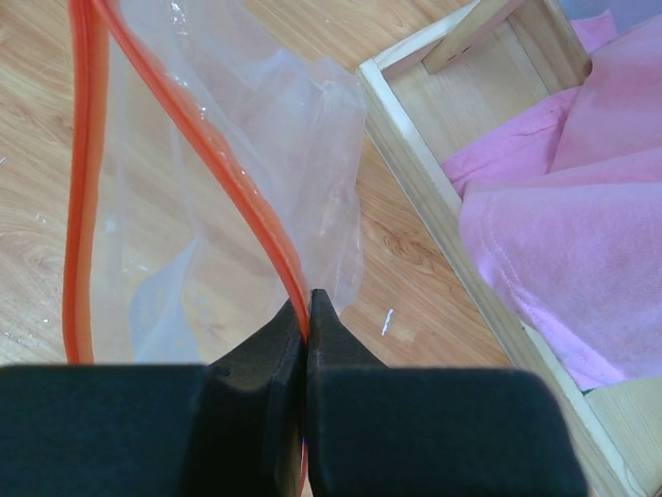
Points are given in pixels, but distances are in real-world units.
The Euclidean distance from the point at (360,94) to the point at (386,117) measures 34 mm.
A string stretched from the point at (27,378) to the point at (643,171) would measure 243 mm.
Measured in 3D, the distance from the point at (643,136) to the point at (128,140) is 401 mm.
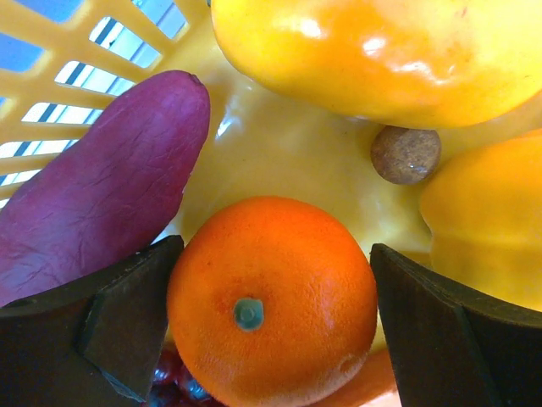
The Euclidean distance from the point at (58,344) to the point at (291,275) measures 59 mm.
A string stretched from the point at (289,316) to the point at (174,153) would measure 61 mm.
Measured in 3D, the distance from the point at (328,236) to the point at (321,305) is 23 mm.
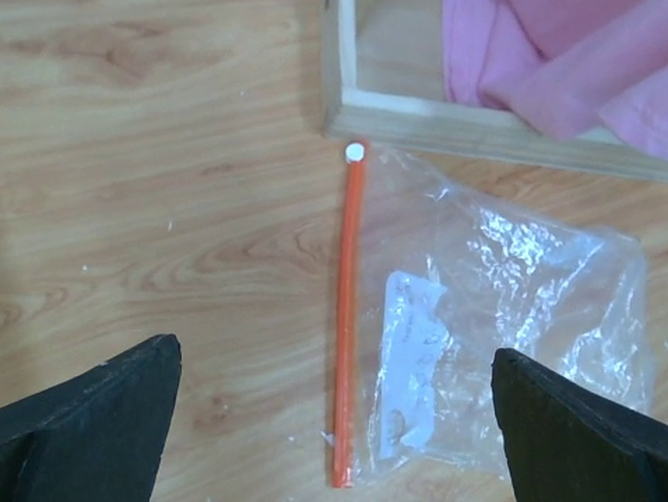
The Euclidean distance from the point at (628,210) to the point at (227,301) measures 394 mm.
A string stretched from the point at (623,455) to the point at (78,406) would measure 88 mm.
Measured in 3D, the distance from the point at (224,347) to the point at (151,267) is 76 mm.
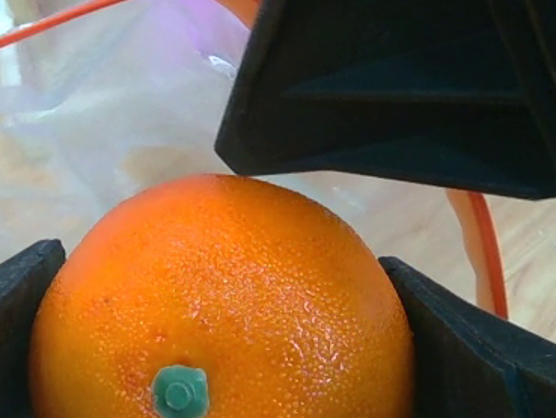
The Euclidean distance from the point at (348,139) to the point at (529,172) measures 36 mm.
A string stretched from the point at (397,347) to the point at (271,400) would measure 27 mm.
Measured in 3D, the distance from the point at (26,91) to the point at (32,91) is 5 mm.
